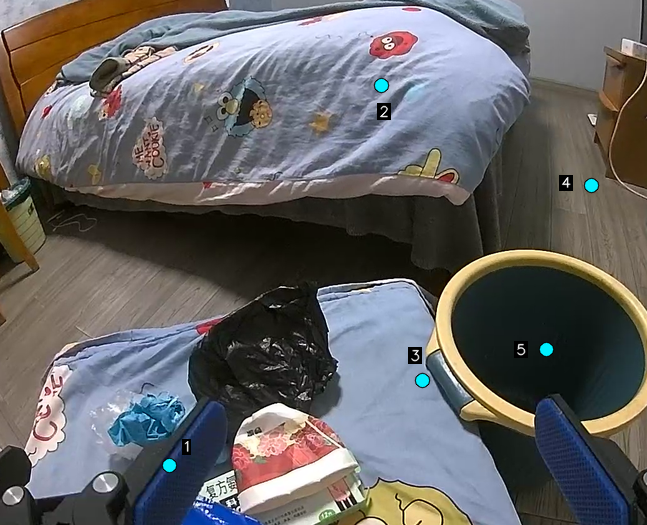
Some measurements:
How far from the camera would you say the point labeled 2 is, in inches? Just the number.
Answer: 20.7
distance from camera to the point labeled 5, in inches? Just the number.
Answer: 18.8
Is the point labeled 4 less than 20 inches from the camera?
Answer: No
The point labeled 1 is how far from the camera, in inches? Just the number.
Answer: 3.0
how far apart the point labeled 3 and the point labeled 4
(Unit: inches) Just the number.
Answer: 47.3
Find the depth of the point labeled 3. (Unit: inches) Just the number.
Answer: 13.7
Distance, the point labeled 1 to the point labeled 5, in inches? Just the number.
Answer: 21.5
